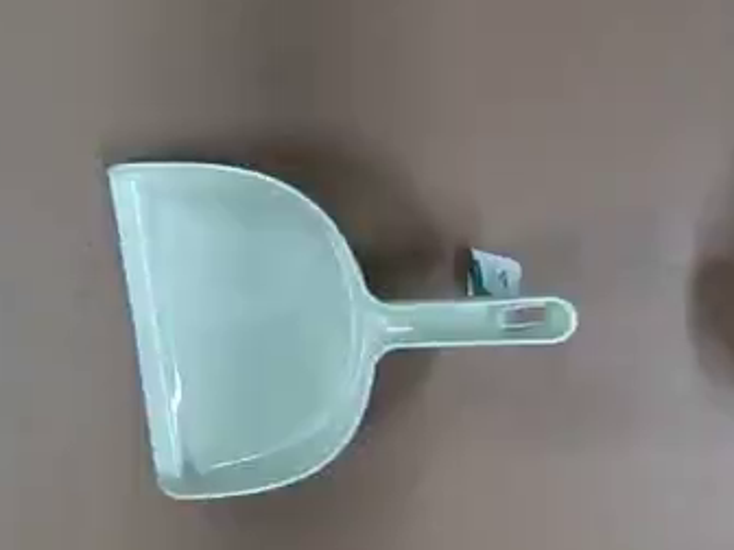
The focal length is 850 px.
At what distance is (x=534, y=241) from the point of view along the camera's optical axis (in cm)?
58.7

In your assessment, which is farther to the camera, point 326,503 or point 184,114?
point 326,503

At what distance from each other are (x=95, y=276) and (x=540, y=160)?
0.315m

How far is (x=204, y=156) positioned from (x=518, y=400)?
0.914ft

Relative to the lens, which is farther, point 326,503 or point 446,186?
point 326,503

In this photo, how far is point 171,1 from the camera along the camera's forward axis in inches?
22.31

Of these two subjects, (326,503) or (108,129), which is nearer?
(108,129)

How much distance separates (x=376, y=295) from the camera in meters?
0.597

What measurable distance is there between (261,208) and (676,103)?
295 millimetres

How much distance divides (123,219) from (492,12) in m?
0.284

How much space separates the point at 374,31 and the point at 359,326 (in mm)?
196

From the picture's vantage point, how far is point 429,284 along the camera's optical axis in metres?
0.594

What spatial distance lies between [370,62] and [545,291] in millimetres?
199

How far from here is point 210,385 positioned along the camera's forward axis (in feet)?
1.996

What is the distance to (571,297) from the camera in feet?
1.947

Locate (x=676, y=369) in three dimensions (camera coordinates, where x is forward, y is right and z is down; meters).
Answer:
(0.600, 0.226, 0.070)

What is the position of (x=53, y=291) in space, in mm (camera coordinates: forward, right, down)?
(600, -212, 11)

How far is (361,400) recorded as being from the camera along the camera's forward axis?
1.884ft

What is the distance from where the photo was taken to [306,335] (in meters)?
0.600

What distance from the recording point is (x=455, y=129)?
0.576 m

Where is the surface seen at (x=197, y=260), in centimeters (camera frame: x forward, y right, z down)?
(59.3, -11.4, -1.0)
